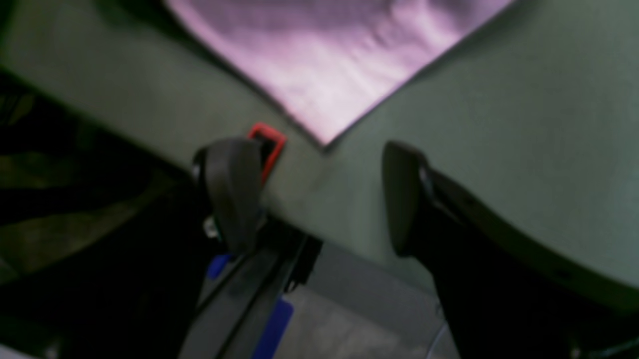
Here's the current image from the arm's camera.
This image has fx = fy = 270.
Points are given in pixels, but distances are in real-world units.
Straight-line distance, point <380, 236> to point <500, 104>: 8.6 cm.
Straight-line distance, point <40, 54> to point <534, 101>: 25.6 cm.
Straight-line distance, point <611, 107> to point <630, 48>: 2.6 cm.
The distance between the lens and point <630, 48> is 11.9 cm.
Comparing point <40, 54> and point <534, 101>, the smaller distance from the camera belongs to point <534, 101>.
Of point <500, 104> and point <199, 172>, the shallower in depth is point <199, 172>.
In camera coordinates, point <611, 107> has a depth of 12.3 cm.
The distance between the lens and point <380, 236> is 14.4 cm.
